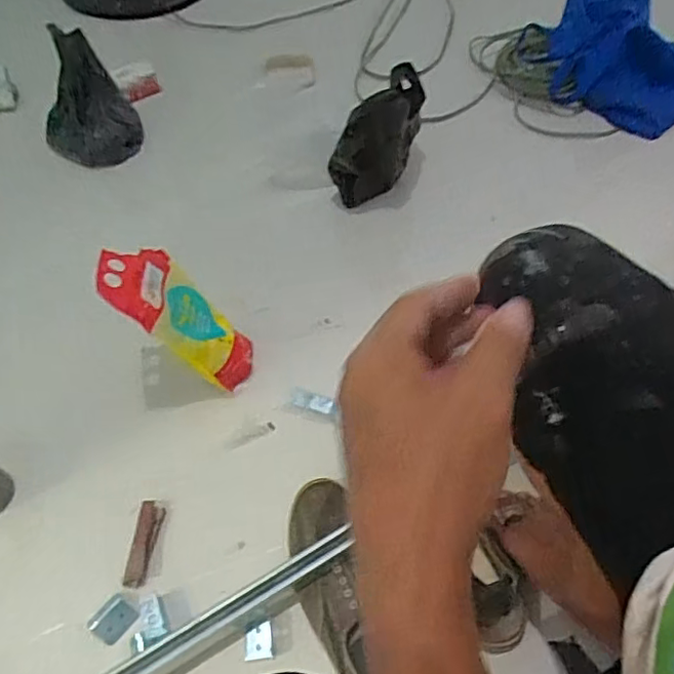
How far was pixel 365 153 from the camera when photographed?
3.374ft

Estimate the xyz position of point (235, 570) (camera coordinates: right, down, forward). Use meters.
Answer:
(-0.126, 0.295, 0.763)

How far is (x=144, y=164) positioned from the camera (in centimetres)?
126.8

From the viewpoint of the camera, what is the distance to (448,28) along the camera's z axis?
5.324 feet

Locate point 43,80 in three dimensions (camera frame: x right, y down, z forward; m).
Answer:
(-0.567, -0.498, 1.262)

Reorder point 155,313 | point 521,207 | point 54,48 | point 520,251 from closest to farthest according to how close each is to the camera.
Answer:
point 520,251, point 155,313, point 54,48, point 521,207

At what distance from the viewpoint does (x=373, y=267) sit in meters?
1.289

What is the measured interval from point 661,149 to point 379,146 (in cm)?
75.0

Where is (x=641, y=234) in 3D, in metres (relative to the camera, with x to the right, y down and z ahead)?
(0.772, -0.259, 1.487)

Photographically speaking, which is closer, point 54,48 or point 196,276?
point 54,48

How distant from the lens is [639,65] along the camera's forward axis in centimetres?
124.1

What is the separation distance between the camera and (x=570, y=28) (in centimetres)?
126.3

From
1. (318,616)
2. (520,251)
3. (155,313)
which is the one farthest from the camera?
(155,313)

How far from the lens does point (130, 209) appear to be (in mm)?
1314

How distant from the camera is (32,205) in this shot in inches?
52.51

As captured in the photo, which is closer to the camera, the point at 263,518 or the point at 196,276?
the point at 263,518

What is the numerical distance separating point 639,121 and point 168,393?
1129 millimetres

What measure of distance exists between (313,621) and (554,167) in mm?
1022

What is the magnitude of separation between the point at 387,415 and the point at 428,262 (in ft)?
3.717

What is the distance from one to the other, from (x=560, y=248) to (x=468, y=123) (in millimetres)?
830

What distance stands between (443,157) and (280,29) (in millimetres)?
636

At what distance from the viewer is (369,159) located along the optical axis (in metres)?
1.044

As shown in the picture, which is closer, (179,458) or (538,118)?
(179,458)
